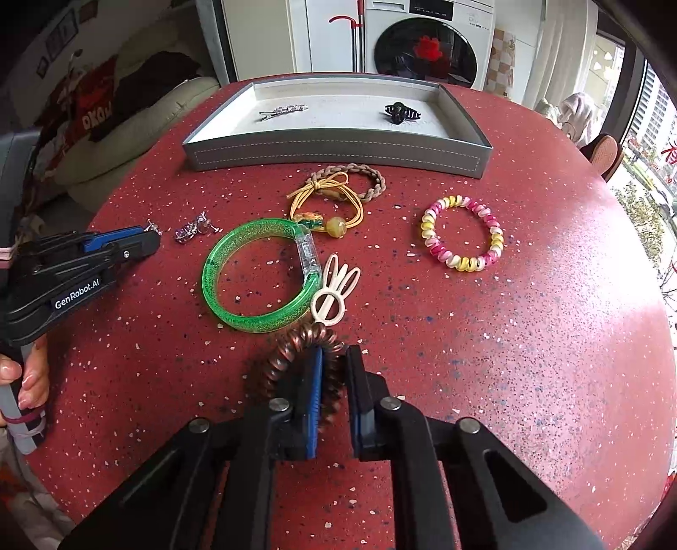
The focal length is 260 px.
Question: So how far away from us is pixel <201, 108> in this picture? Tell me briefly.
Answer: Estimated at 35.8 cm.

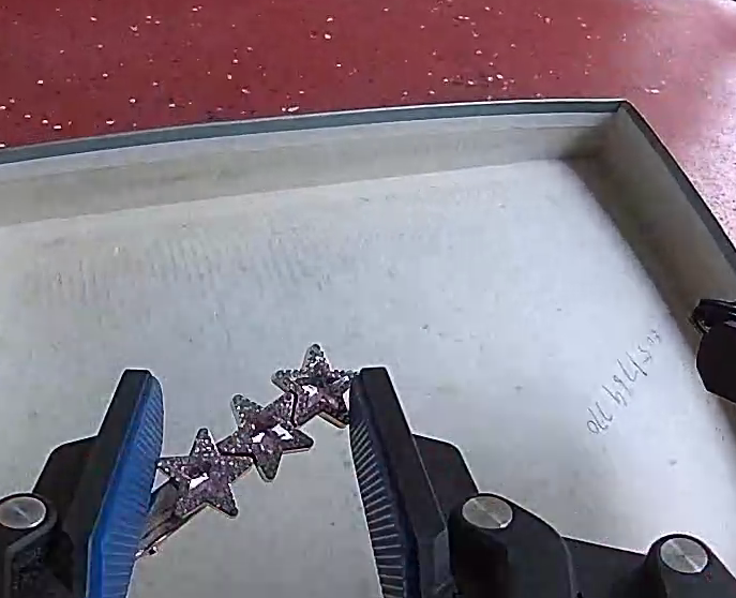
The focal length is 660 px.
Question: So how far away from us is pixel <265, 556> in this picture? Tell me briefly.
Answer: Estimated at 17.3 cm.

